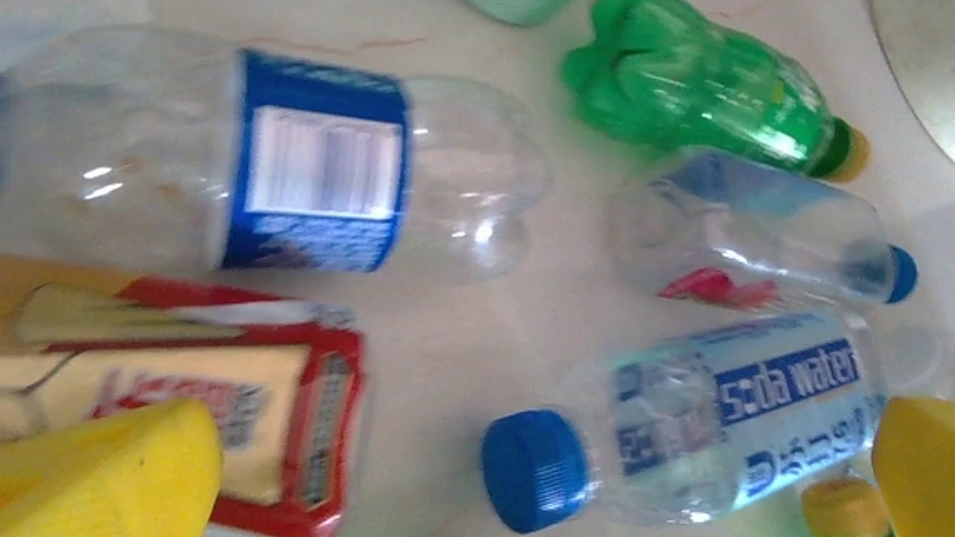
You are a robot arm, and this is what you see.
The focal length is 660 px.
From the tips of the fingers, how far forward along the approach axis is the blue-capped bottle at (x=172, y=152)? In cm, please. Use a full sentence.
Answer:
In the gripper's forward direction, the gap from the tips to the blue-capped bottle at (x=172, y=152) measures 6.0cm.
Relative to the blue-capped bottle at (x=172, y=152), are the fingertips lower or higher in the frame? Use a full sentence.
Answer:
The fingertips are lower in the frame.
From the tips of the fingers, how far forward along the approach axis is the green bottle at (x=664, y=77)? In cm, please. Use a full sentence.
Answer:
In the gripper's forward direction, the gap from the tips to the green bottle at (x=664, y=77) measures 17.1cm.
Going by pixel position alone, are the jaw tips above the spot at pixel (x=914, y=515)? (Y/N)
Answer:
Y.
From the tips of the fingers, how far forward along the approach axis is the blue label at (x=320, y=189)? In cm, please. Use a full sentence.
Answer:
In the gripper's forward direction, the gap from the tips to the blue label at (x=320, y=189) measures 7.0cm.
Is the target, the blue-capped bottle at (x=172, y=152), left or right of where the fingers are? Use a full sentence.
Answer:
The blue-capped bottle at (x=172, y=152) lies to the gripper's left.
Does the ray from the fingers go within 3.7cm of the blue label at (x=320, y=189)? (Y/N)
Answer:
N.
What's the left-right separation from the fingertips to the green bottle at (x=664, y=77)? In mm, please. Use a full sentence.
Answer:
The side offset from the fingertips to the green bottle at (x=664, y=77) works out to 46mm right.
